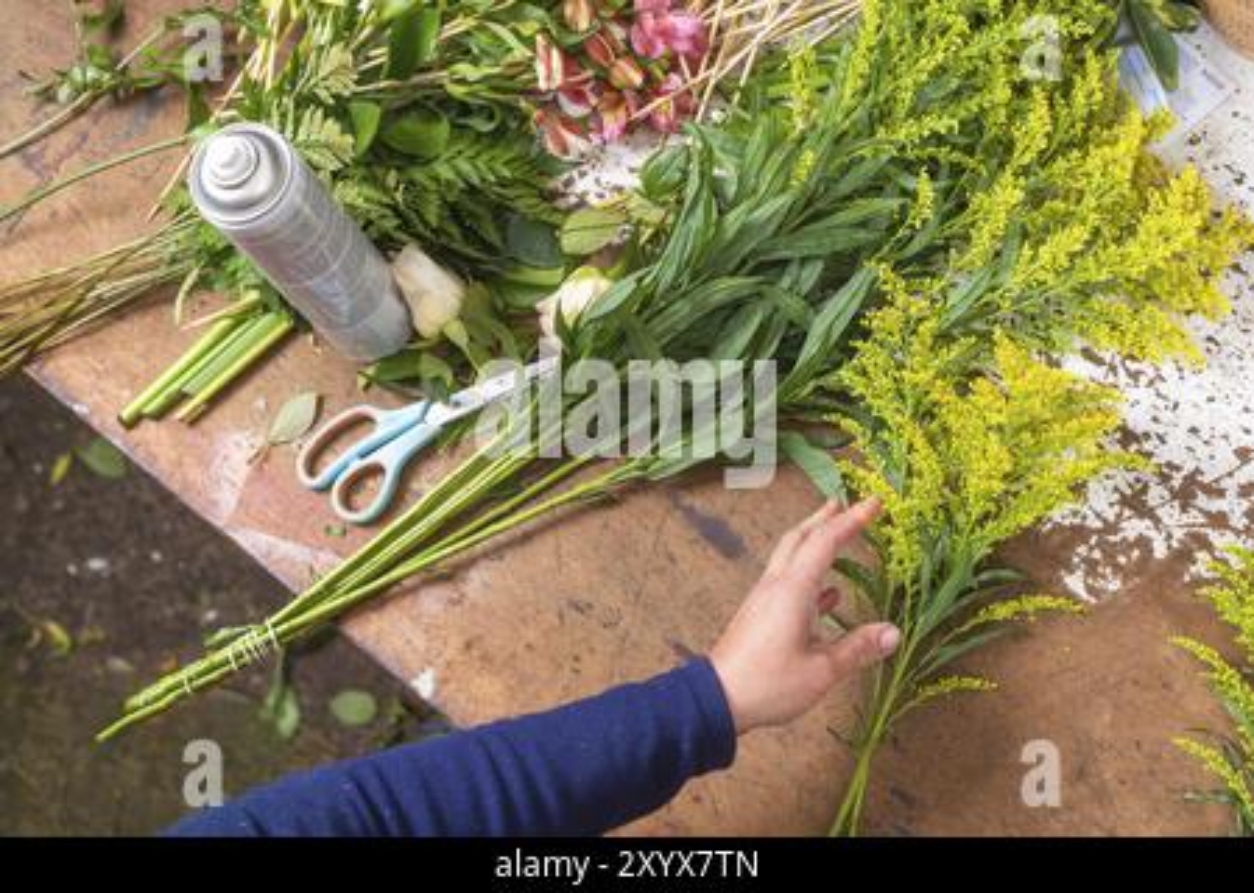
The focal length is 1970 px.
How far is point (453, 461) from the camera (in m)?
1.241
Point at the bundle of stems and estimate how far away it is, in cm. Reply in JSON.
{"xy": [210, 364], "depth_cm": 124.8}
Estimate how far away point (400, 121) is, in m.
1.203
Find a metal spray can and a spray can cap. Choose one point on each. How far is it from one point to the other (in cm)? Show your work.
Metal spray can: pixel (300, 238), depth: about 108.6 cm
Spray can cap: pixel (238, 174), depth: about 105.2 cm
Offset across the image: about 4.1 cm
Depth offset = 108.6 - 105.2 = 3.4 cm
Straight-line distance = sqrt(offset across the image^2 + depth offset^2) = sqrt(4.1^2 + 3.4^2) = 5.3 cm
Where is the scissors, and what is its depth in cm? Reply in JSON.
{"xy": [397, 442], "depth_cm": 122.1}
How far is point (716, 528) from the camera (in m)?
1.233
